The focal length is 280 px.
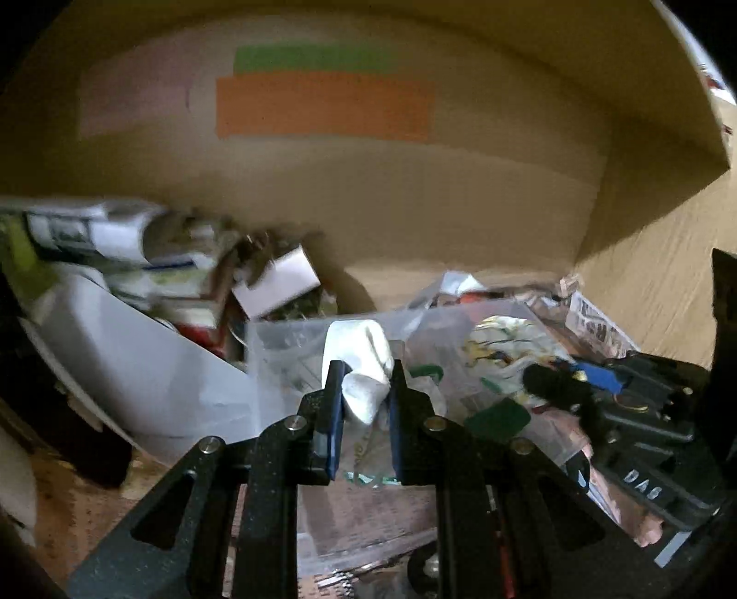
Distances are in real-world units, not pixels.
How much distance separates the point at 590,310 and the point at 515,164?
0.278 metres

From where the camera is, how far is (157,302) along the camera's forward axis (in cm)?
15.9

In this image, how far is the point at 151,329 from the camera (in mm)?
158

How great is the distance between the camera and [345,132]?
0.231 m

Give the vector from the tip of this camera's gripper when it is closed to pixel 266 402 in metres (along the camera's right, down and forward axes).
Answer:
(-0.058, 0.024, 0.016)

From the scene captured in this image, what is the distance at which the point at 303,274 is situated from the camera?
232mm

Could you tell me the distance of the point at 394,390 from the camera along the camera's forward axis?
0.096 meters

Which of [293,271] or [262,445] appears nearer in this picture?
[262,445]

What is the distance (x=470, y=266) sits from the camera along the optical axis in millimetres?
359

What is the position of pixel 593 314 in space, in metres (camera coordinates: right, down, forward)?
(0.371, 0.026, 0.359)

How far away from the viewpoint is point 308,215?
275 millimetres

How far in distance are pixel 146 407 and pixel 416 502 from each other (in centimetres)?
20.9

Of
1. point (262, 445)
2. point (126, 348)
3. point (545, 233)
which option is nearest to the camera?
point (262, 445)

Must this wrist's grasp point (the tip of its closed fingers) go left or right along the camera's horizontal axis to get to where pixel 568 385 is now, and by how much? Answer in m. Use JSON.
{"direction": "right", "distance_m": 0.107}

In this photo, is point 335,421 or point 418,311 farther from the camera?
point 418,311

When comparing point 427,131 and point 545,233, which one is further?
point 545,233

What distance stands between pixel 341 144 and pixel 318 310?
16.0 centimetres

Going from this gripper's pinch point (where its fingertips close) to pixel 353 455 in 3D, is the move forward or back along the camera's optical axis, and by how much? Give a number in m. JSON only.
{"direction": "back", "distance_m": 0.026}

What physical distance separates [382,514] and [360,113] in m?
0.330

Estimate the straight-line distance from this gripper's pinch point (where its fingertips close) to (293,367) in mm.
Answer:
132

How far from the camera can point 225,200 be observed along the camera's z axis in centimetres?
24.2

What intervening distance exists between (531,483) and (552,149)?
0.378 meters

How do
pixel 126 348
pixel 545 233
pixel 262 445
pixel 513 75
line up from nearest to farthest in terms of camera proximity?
pixel 262 445 → pixel 126 348 → pixel 513 75 → pixel 545 233

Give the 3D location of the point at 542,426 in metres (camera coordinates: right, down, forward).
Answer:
(0.172, 0.127, 0.220)

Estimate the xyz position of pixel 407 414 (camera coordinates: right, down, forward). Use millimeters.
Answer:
(12, 36, 83)

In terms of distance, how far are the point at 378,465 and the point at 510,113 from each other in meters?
0.345

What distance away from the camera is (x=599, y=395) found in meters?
0.101
